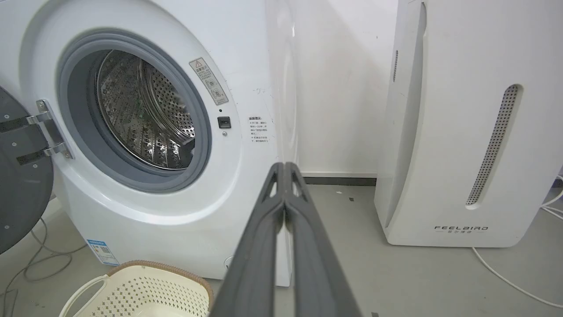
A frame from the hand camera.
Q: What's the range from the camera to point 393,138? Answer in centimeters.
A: around 59.8 cm
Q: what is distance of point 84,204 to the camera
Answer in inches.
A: around 21.4 in
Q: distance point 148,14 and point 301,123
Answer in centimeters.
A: around 64.7 cm
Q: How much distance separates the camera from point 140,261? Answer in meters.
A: around 0.528 m
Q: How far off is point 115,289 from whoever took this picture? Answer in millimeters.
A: around 509 mm
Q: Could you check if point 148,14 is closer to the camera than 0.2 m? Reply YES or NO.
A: NO
